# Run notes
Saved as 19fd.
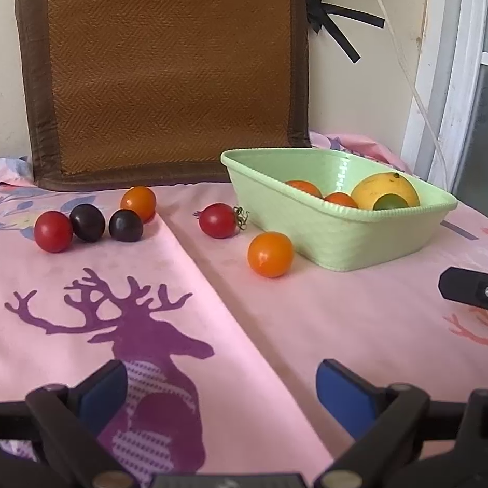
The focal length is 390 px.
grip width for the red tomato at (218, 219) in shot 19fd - 3.6 cm
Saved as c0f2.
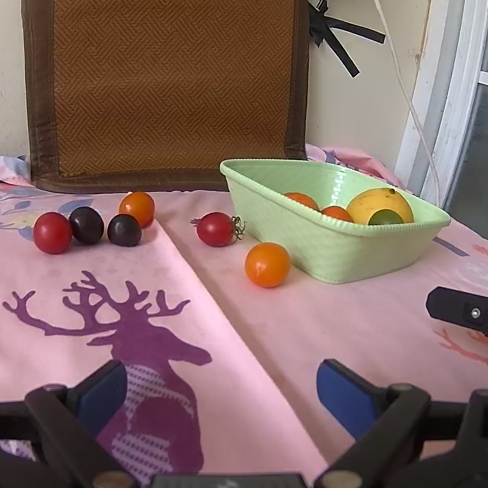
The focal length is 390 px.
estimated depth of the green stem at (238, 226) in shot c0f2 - 30.8 cm
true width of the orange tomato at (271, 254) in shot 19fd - 3.0 cm
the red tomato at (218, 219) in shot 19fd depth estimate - 29.0 cm
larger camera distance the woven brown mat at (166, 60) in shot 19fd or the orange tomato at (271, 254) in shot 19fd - The woven brown mat
